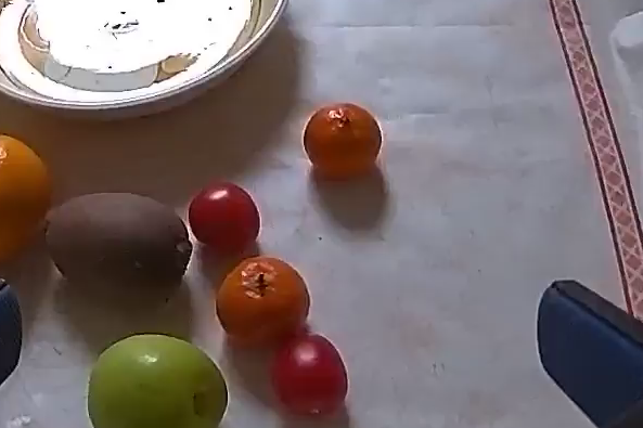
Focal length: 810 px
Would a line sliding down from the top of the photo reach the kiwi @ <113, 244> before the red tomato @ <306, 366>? Yes.
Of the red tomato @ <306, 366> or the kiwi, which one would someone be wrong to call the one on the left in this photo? The red tomato.
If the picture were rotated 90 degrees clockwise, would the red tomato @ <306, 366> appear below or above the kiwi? Below.
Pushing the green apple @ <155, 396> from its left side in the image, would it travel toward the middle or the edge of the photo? The middle.
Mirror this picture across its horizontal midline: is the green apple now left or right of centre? Left.
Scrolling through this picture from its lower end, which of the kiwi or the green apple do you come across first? The green apple.
